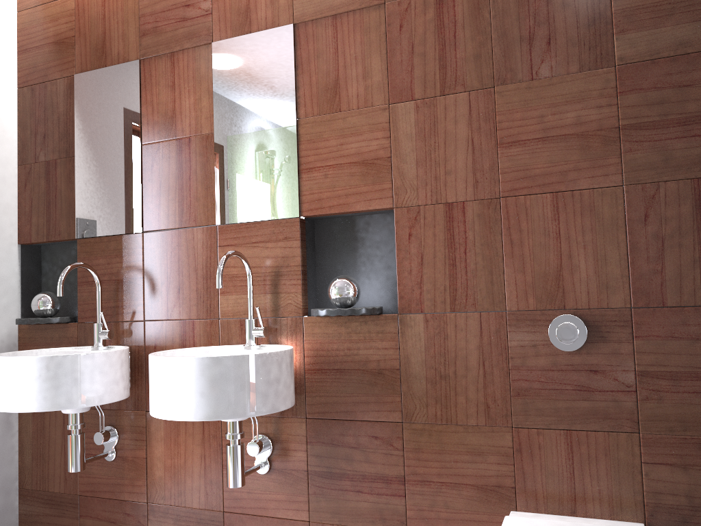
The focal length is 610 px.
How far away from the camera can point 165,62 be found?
7.15ft

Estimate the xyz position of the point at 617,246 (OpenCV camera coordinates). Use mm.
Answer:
(695, -44, 1583)

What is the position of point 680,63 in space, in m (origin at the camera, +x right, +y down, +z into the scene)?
(0.84, -0.51, 1.54)

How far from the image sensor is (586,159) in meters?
1.62

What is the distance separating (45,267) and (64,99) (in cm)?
69

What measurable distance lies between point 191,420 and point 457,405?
2.41ft

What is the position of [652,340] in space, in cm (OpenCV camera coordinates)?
(76, 19, 154)

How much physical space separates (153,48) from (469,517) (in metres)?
1.89

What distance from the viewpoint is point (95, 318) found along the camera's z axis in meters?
2.25

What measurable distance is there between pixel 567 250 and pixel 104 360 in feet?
4.71

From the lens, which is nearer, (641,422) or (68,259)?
(641,422)

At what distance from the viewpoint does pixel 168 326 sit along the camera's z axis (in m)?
2.12

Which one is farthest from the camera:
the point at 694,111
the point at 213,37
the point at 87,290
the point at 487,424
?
the point at 87,290

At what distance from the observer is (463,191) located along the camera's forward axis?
1746mm

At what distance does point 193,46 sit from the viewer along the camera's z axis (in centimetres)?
213

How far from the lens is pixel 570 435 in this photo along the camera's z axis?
1606mm

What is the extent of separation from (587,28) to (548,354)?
88 cm

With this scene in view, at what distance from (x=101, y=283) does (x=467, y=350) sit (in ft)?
4.49

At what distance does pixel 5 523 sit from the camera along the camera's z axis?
2.31m

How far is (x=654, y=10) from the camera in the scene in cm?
157

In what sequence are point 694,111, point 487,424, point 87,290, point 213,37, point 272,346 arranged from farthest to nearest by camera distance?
1. point 87,290
2. point 213,37
3. point 272,346
4. point 487,424
5. point 694,111

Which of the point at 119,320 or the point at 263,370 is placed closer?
the point at 263,370

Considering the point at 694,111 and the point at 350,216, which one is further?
the point at 350,216
